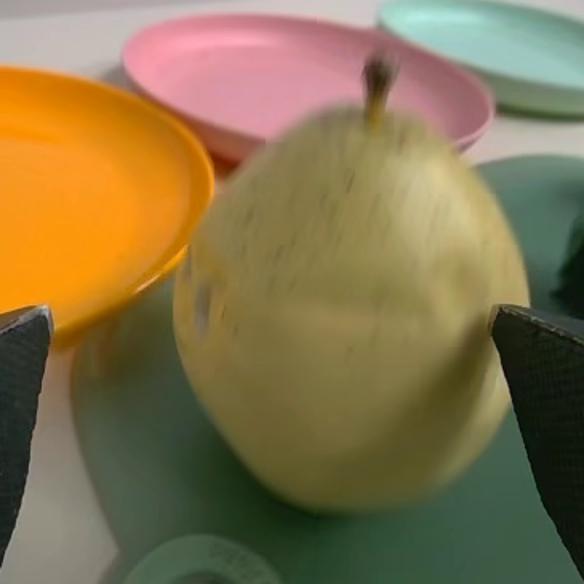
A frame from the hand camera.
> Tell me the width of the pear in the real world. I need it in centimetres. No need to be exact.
7 centimeters
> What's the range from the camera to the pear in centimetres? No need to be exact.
10 centimeters
